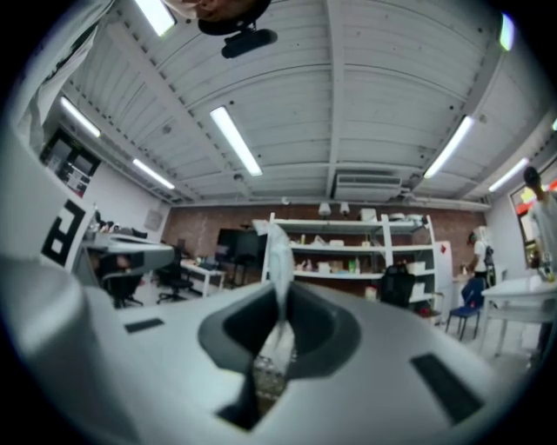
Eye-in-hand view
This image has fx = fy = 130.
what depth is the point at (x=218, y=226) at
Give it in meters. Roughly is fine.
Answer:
The depth is 3.57 meters.
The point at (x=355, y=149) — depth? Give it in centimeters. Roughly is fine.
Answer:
It's about 184 centimeters away.
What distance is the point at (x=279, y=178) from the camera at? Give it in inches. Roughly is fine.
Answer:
Depth: 115 inches.
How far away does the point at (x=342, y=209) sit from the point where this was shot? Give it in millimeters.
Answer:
About 2239 millimeters from the camera.
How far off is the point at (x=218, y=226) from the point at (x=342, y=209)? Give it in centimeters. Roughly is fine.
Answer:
Approximately 326 centimeters.
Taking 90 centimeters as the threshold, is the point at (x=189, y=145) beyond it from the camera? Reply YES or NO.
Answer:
YES
